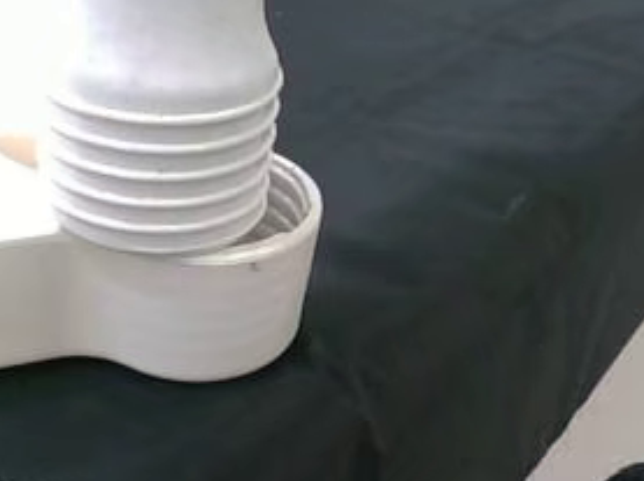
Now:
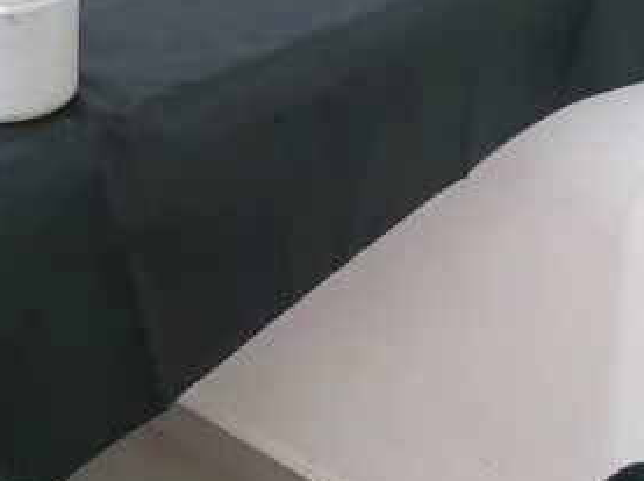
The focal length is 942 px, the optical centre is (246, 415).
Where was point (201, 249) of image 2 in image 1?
out of view
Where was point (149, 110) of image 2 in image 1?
[382, 332]
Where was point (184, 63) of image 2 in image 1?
[401, 252]
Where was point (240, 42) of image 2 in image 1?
[454, 212]
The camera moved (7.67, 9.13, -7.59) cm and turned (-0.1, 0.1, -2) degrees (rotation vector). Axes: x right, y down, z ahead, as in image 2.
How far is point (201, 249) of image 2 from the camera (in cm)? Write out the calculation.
Same point in image 1: out of view, so can't triangulate
Depth ~ 37.9 cm
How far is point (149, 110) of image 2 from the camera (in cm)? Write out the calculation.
Same point in image 1: (382, 332)
Lens distortion: small
Corrected for the turn = (382, 332) rotated by (0.1, -0.1, 2) degrees = (383, 335)
Shift in x = 383 - 149 = 234 px
Pixels from centre = 383 - 246 = 137 px
Depth = (focal length * move right - pixels from centre * move ahead) / shift = (942 * 7.67 - 137 * (-7.59)) / 234 = (7225.14 - (-1039.83)) / 234 = 8264.97 / 234 = 35.3 cm
